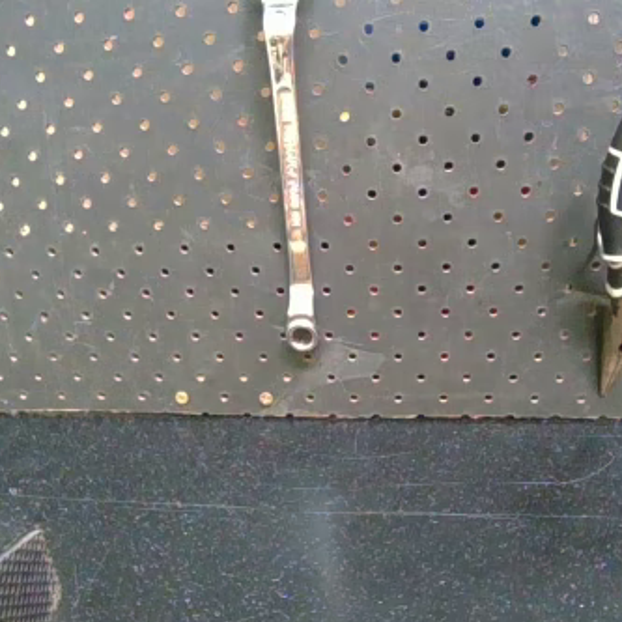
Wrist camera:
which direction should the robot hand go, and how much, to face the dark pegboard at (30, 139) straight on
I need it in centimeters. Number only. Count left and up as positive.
17.7, 2.5
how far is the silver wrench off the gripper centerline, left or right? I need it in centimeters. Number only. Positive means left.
3.0
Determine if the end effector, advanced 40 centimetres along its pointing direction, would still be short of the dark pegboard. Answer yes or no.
no
